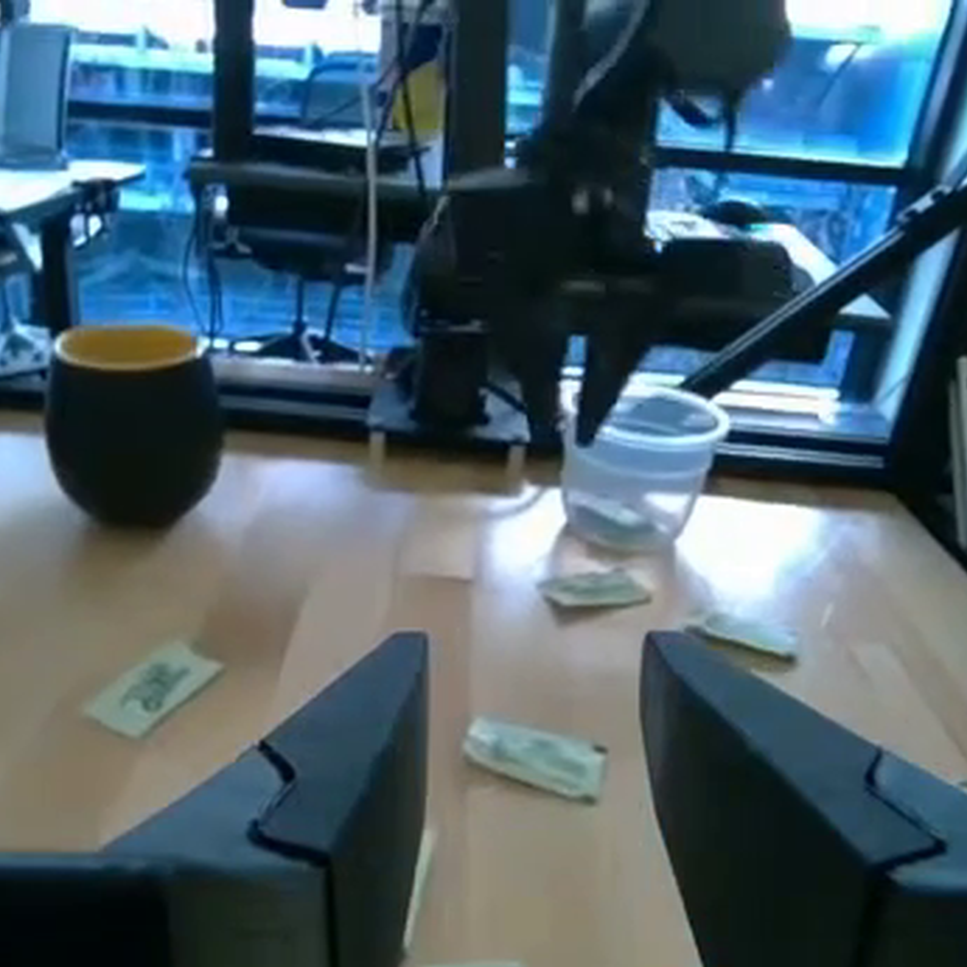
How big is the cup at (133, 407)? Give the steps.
True size ≈ 12.5 cm
Opposite edges: (133, 326), (133, 525)
Apparent size = 525 - 326 = 199 px
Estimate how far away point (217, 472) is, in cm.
57.7
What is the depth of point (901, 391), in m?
0.74
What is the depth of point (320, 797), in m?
0.07
